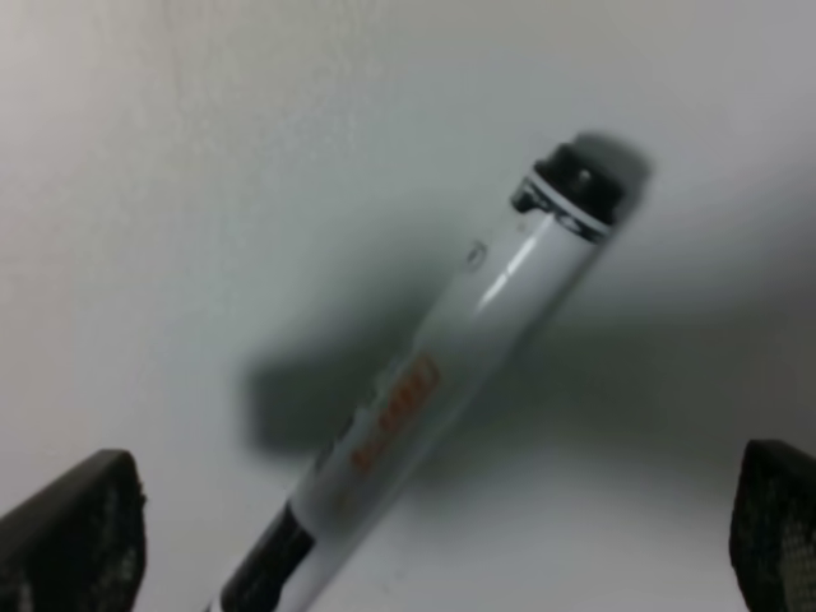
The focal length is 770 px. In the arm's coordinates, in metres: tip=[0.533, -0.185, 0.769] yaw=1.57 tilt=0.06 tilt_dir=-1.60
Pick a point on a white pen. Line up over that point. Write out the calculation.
White pen: at (517, 273)
Spot straight below the gripper: (436, 461)
Gap right in the image ≈ 0.012 m
Gap up in the image ≈ 0.034 m
Image right, in the arm's axes = (cos(yaw), sin(yaw)) = (cos(1.57), sin(1.57)) = (0.001, 1.000)
Image up, in the arm's axes = (-sin(yaw), cos(yaw)) = (-1.000, 0.001)
Move = gap right × image right + gap up × image up = 0.012 × (0.001, 1.000) + 0.034 × (-1.000, 0.001) = (-0.034, 0.012) m
Goal = tip + move = (0.533, -0.185) + (-0.034, 0.012) = (0.499, -0.173) m
Distance to move = √((-0.034)² + 0.012²) = 0.036 m
Already lined up (within 0.02 m)? 0.036 ≥ 0.02, so no
